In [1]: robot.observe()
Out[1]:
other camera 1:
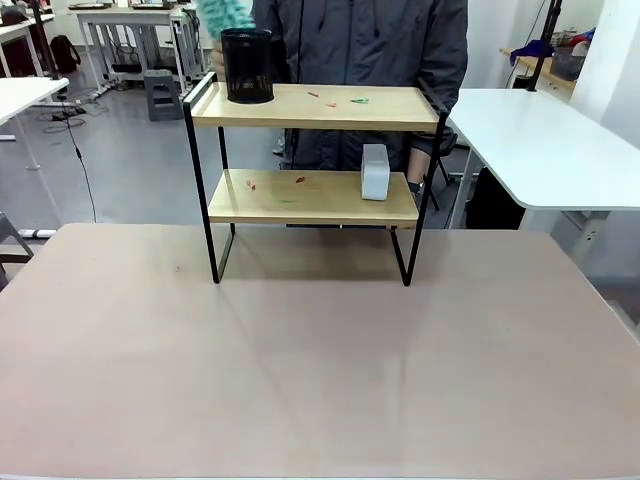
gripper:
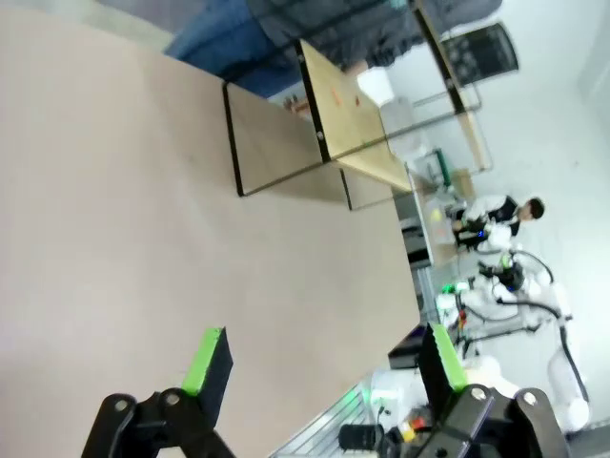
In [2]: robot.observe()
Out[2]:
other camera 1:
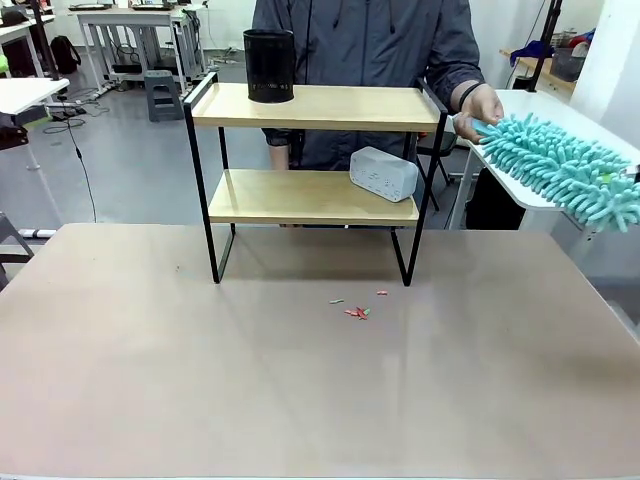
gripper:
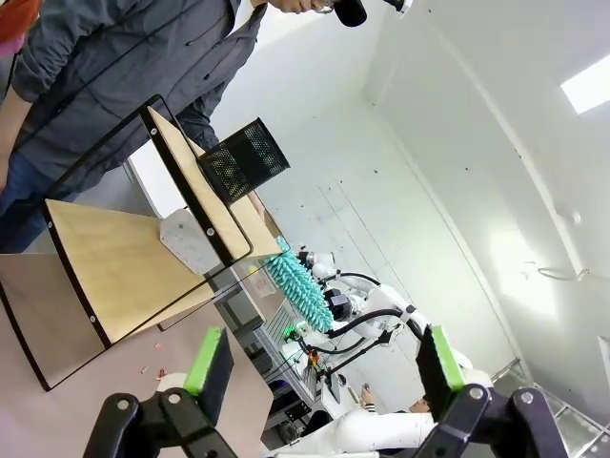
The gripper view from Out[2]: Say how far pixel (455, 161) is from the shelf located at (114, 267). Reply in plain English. Estimated: 283.6 cm.
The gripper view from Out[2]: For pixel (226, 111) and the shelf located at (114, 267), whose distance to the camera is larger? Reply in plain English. Pixel (226, 111) is the farther one.
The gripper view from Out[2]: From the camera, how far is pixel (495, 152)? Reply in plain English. The camera is 210.8 cm from pixel (495, 152).
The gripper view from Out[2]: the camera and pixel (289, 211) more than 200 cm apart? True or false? True.
